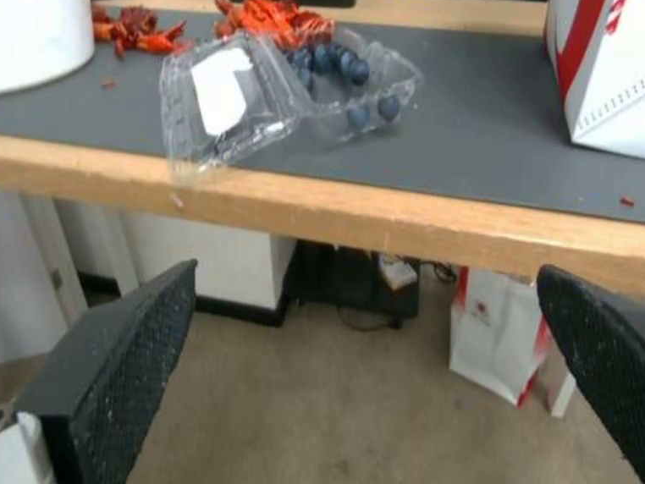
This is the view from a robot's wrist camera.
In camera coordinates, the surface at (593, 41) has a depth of 31.7cm.
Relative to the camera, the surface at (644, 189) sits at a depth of 29.4cm.
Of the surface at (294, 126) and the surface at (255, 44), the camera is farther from the surface at (255, 44).
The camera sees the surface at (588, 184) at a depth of 29.9cm.
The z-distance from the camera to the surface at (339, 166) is 31.8cm.
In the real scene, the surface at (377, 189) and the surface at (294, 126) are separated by 7.2cm, point to point.
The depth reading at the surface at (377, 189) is 29.7cm.
